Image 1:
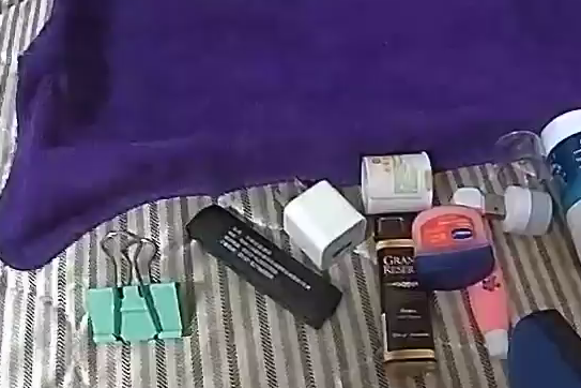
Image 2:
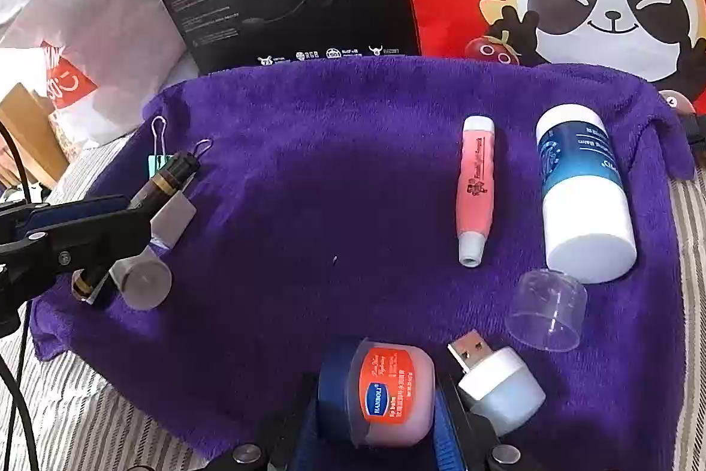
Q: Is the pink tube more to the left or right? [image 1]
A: right
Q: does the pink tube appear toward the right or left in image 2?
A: right
